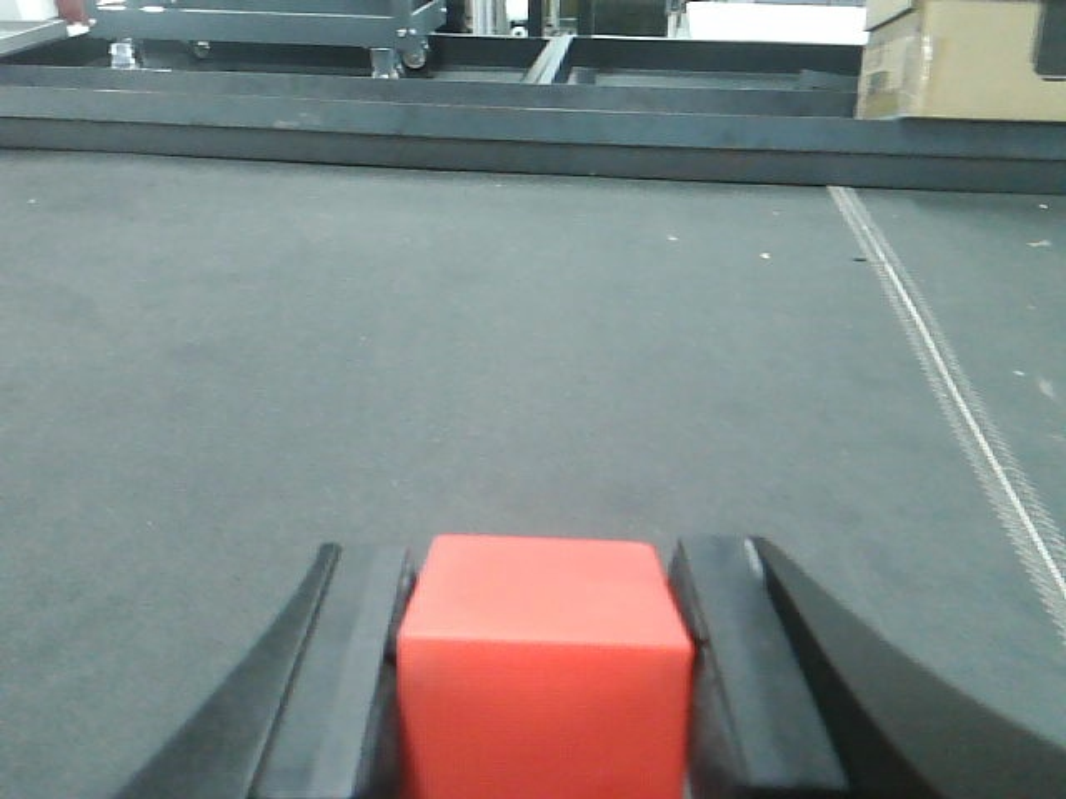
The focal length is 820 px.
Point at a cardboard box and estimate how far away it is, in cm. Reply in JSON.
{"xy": [953, 59], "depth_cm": 88.4}
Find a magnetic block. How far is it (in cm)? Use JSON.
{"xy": [545, 650], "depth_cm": 9.2}
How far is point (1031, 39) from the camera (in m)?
0.864
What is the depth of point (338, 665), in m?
0.088
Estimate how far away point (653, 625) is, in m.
0.095
